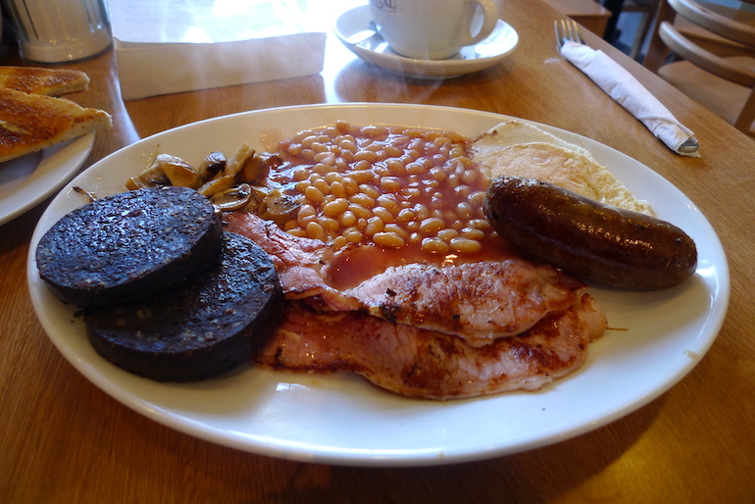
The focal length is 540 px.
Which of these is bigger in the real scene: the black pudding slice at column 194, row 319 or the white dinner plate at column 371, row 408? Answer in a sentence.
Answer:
Measured along its longest side, the larger of the black pudding slice at column 194, row 319 and the white dinner plate at column 371, row 408 is the white dinner plate.
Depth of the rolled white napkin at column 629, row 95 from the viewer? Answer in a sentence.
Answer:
Relative to the camera, the rolled white napkin at column 629, row 95 sits at a depth of 40.7 cm.
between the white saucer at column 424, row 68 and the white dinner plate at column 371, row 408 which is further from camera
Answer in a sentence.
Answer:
Between the white saucer at column 424, row 68 and the white dinner plate at column 371, row 408, the more distant from the lens is the white saucer.
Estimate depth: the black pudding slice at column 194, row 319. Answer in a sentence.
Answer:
The range from the camera to the black pudding slice at column 194, row 319 is 20.5 cm.
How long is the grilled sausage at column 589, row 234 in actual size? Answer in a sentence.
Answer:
At full length, the grilled sausage at column 589, row 234 measures close to 9.8 cm.
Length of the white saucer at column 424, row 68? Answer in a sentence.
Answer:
Physically, the white saucer at column 424, row 68 is about 14.3 cm in length.
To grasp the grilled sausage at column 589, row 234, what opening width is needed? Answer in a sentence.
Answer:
A grasp on the grilled sausage at column 589, row 234 requires a jaw opening of about 3.3 cm.
